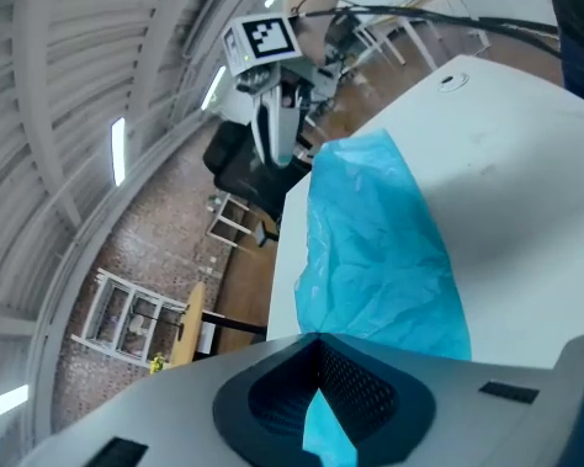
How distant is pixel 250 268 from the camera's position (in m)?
2.86

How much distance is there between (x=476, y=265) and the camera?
0.13 metres

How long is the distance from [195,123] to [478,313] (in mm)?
6634

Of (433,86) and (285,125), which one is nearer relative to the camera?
(285,125)

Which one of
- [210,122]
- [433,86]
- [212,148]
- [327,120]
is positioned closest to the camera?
[433,86]

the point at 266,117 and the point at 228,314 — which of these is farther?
the point at 228,314

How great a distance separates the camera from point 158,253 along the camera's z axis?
3151 millimetres

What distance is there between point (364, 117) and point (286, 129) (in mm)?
2519

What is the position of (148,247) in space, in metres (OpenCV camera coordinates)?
(-2.690, 0.239, 3.081)

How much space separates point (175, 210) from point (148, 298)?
6.442ft

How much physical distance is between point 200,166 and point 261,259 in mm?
3505

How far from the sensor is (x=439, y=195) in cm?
18.7

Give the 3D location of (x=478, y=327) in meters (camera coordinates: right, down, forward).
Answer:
(0.159, 0.082, 0.103)

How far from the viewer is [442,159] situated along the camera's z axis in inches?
7.80

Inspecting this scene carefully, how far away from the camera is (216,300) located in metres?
3.44

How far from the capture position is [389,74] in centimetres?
208.1

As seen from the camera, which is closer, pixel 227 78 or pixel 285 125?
pixel 285 125

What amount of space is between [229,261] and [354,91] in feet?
13.83

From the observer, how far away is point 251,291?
8.026ft

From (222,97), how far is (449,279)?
260.19 inches

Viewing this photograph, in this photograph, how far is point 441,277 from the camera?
5.88 inches

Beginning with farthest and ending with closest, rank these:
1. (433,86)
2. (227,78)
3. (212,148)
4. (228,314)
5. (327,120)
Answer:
(227,78) > (327,120) > (228,314) > (212,148) > (433,86)

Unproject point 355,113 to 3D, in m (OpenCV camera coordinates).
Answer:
(0.888, -1.766, 2.352)
